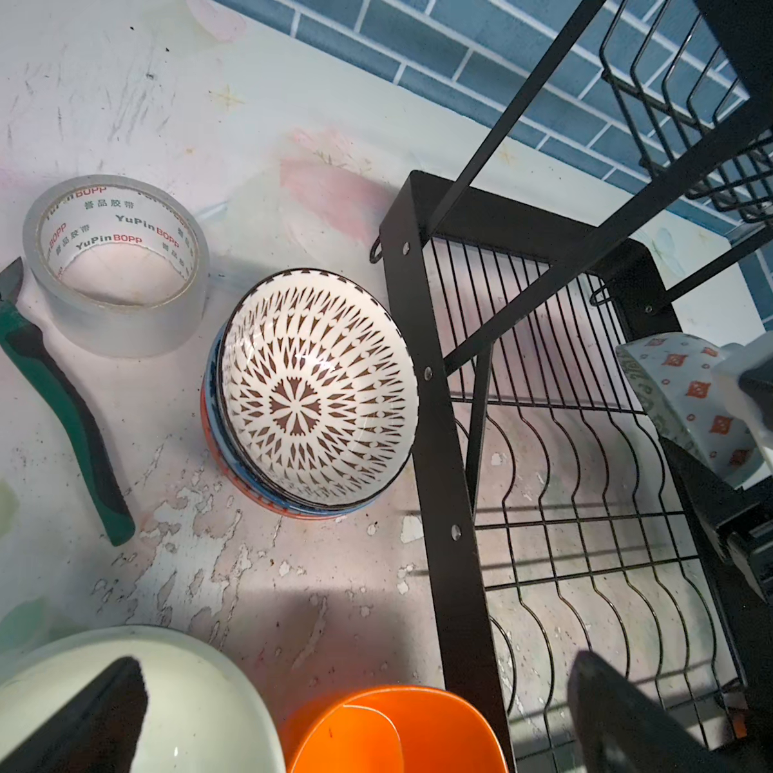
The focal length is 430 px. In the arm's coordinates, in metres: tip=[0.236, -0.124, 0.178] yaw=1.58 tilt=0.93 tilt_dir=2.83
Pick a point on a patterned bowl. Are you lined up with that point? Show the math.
Patterned bowl: pixel (319, 398)
Where the gripper would land if lowered vertically: (222, 642)
Gap right in the image ≈ 0.037 m
Gap up in the image ≈ 0.127 m
Image right, in the arm's axes = (cos(yaw), sin(yaw)) = (cos(1.58), sin(1.58)) = (-0.009, 1.000)
Image up, in the arm's axes = (-sin(yaw), cos(yaw)) = (-1.000, -0.009)
Move = gap right × image right + gap up × image up = 0.037 × (-0.009, 1.000) + 0.127 × (-1.000, -0.009) = (-0.127, 0.036) m
Target = tip + move = (0.236, -0.124) + (-0.127, 0.036) = (0.109, -0.088) m
Distance to move = √((-0.127)² + 0.036²) = 0.132 m
Lined up (within 0.02 m)? 0.132 ≥ 0.02, so no
